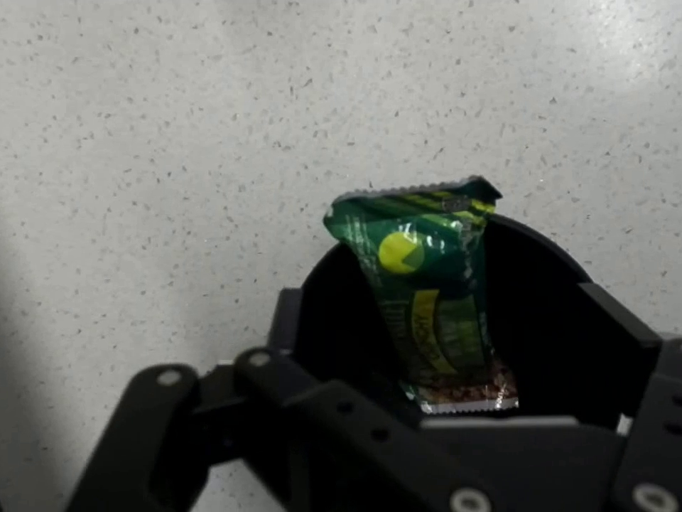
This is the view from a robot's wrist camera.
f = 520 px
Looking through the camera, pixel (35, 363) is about 30.2 centimeters away.
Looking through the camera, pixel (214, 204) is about 26.5 centimeters away.
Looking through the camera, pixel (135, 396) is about 10.3 centimeters away.
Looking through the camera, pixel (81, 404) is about 30.0 centimeters away.
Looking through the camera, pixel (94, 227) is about 28.2 centimeters away.
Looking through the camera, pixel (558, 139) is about 22.6 centimeters away.
